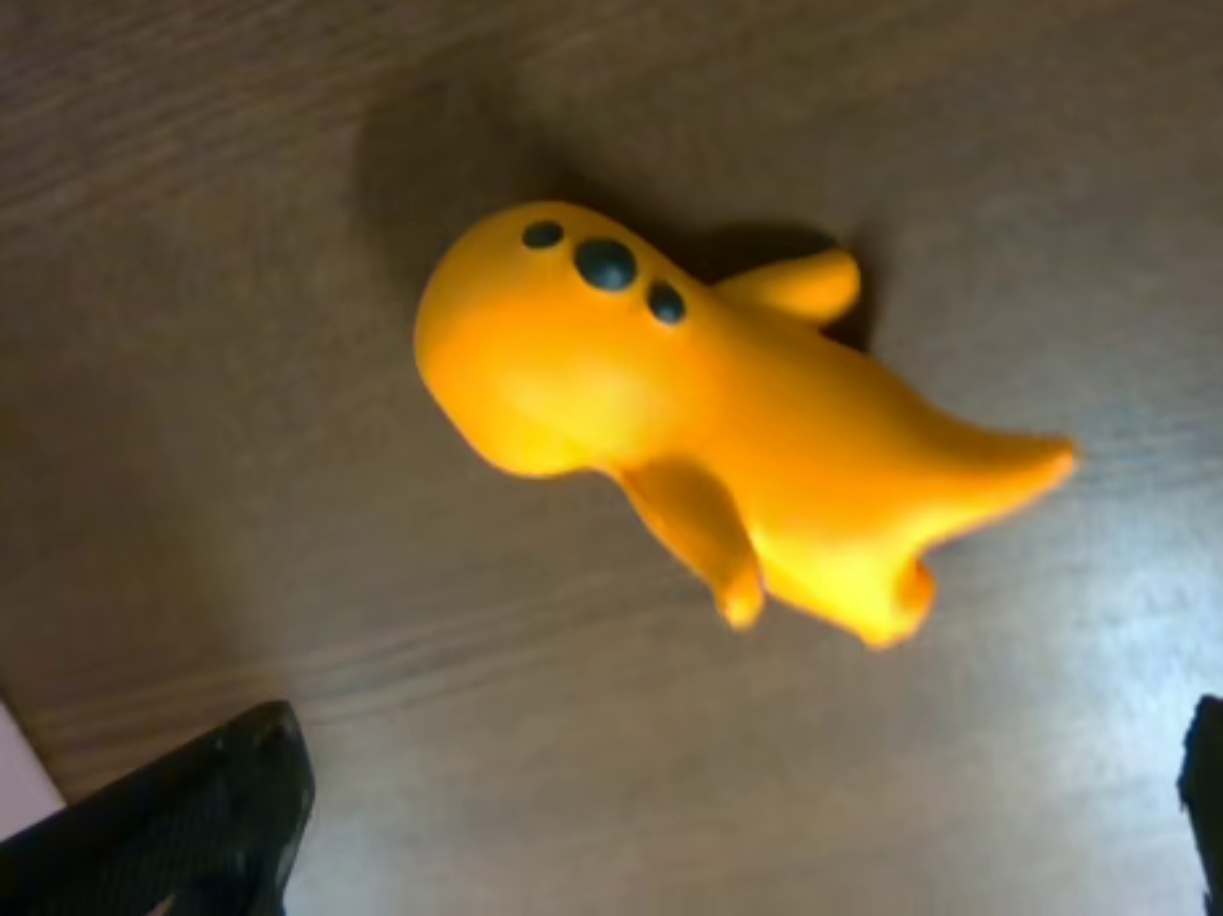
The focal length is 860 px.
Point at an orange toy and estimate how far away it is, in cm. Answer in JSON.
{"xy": [623, 371], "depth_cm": 17.9}
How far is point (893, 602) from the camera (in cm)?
20.2
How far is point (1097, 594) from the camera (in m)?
0.261
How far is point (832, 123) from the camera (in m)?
0.222
